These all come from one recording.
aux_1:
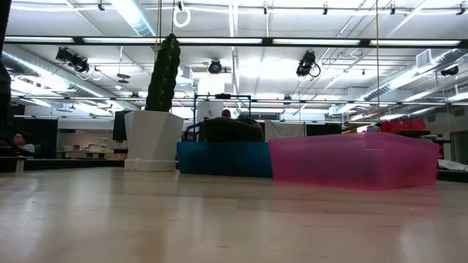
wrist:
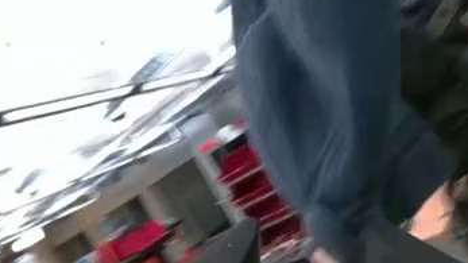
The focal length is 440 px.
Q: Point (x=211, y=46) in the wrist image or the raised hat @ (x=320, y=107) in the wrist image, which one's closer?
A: The raised hat @ (x=320, y=107) in the wrist image.
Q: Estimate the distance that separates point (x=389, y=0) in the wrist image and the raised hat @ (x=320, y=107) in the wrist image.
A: Around 0.05 meters.
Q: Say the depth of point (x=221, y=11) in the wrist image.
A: Around 4.96 meters.
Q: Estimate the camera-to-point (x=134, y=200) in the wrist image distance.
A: Around 5.52 meters.
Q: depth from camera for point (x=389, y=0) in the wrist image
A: Around 0.12 meters.
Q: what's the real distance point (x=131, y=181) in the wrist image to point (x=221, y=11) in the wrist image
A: Around 2.36 meters.
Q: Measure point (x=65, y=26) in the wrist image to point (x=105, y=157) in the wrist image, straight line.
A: Around 2.06 meters.
